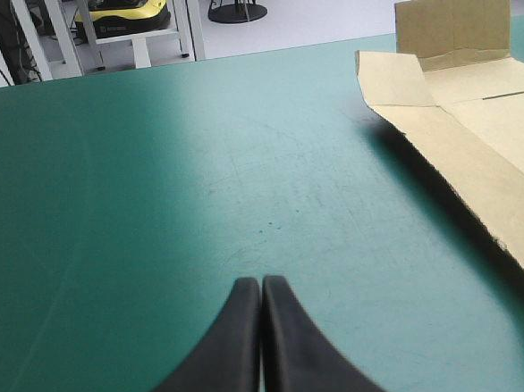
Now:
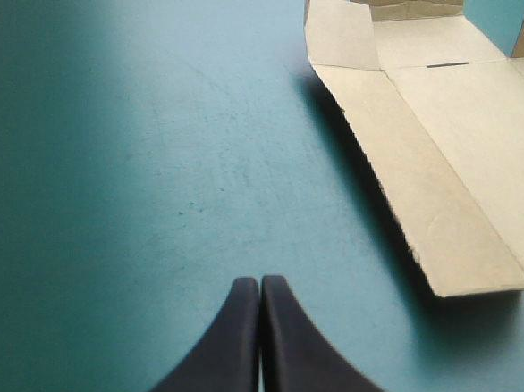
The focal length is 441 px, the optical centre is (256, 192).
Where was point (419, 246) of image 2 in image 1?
[504, 236]
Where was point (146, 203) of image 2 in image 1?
[229, 225]
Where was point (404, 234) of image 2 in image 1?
[485, 226]
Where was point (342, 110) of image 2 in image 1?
[404, 133]
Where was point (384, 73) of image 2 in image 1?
[440, 108]
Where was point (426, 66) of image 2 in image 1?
[482, 98]
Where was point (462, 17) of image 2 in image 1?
[511, 58]
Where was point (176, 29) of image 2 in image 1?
[244, 99]
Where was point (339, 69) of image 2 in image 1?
[395, 107]
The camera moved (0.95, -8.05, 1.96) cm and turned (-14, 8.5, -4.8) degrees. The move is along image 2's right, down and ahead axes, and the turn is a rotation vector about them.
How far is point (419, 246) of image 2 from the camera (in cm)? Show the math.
In image 1: (504, 236)
Lens distortion: small
With the camera's turn undone = (504, 236) rotated by (14, -8.5, 4.8) degrees = (424, 145)
Shift in y = 145 - 246 = -101 px
Pixels from centre = 145 - 192 = -47 px
Depth = (focal length · move down - pixels from centre · move ahead) / shift = (441 · (-8.05) - (-47) · 1.96) / (-101) = (-3550.05 - (-92.12)) / (-101) = -3457.93 / (-101) = 34.2 cm
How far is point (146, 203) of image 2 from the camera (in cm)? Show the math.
In image 1: (229, 225)
Lens distortion: small
With the camera's turn undone = (229, 225) rotated by (14, -8.5, 4.8) degrees = (163, 111)
Shift in y = 111 - 203 = -92 px
Pixels from centre = 111 - 192 = -81 px
Depth = (focal length · move down - pixels from centre · move ahead) / shift = (441 · (-8.05) - (-81) · 1.96) / (-92) = (-3550.05 - (-158.76)) / (-92) = -3391.29 / (-92) = 36.9 cm
